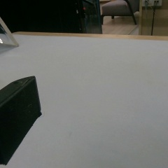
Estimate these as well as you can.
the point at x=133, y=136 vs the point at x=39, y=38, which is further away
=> The point at x=39, y=38.
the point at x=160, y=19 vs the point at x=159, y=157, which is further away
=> The point at x=160, y=19.
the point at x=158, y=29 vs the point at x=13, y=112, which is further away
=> The point at x=158, y=29.
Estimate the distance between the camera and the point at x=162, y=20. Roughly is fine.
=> Roughly 127 centimeters.
